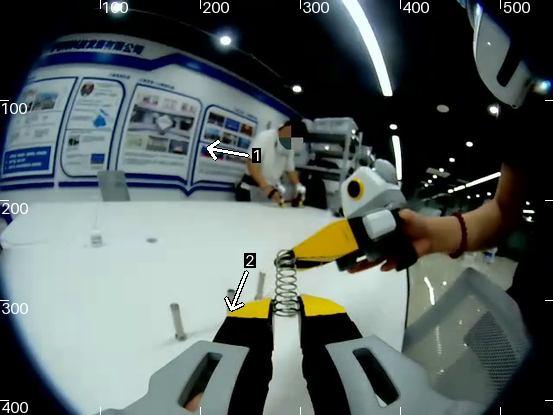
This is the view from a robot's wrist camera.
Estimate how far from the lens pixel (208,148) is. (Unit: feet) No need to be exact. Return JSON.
{"value_ft": 7}

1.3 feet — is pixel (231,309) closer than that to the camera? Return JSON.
{"value": true}

